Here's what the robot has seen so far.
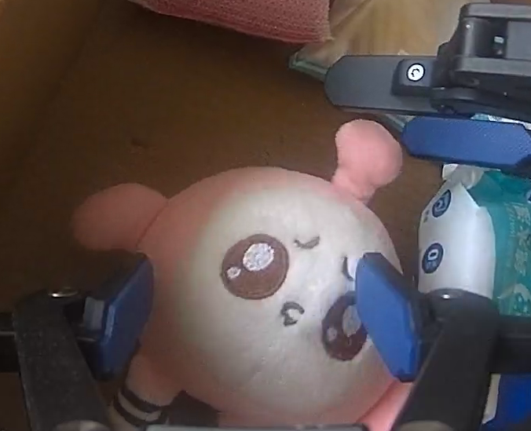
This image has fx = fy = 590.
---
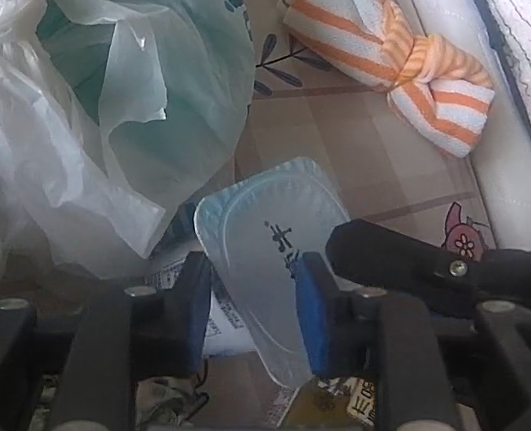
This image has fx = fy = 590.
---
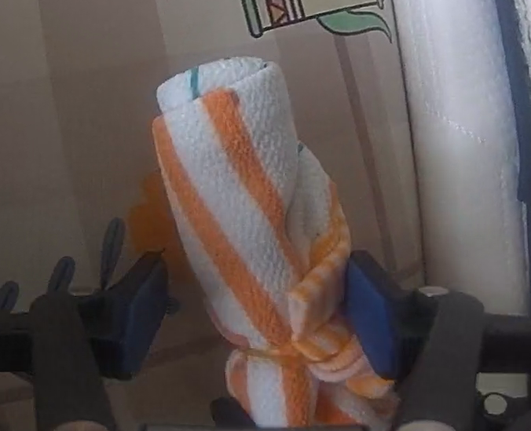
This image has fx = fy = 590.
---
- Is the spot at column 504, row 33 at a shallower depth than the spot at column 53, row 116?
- Nope.
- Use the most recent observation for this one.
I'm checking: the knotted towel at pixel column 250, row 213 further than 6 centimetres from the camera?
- Yep.
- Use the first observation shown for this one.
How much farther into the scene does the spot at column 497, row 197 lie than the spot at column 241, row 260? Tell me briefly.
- That's about 9.4 centimetres.
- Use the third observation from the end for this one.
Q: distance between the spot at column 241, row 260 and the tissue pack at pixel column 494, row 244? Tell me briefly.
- I'd say 12.9 centimetres.
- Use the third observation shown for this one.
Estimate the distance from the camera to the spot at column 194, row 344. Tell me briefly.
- It's 17.8 centimetres away.
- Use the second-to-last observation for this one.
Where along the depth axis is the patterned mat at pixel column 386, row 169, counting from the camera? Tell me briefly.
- Around 30.4 centimetres.
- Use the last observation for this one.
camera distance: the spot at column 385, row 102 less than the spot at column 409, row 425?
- Nope.
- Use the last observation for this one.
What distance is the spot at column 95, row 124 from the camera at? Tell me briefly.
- About 16.7 centimetres from the camera.
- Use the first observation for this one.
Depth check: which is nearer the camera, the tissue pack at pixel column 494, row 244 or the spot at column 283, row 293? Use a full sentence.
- The spot at column 283, row 293 is closer to the camera.
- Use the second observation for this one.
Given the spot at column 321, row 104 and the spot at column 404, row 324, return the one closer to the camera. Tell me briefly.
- the spot at column 404, row 324
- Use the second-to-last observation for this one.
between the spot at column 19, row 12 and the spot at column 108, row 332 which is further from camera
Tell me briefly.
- That's the spot at column 19, row 12.
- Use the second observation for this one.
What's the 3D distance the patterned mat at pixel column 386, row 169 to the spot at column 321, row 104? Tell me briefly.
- Close to 4.9 centimetres.
